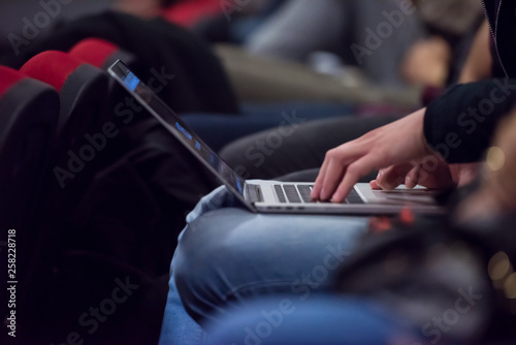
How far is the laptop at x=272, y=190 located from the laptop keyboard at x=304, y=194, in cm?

5.4 centimetres

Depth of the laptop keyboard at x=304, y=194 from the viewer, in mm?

1225 millimetres

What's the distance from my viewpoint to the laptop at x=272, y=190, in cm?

126.3 centimetres

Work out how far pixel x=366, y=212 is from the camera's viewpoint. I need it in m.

1.143 metres

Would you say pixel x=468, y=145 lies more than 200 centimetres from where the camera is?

no

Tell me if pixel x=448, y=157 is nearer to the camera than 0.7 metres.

no

